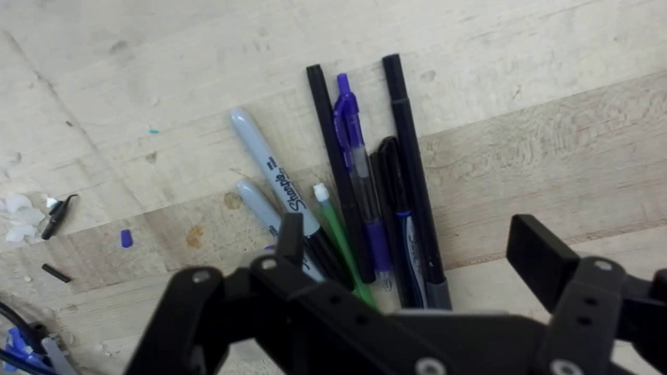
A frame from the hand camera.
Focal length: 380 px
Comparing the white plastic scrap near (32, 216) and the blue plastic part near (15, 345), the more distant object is the blue plastic part.
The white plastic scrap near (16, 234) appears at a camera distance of two hundred sixty millimetres.
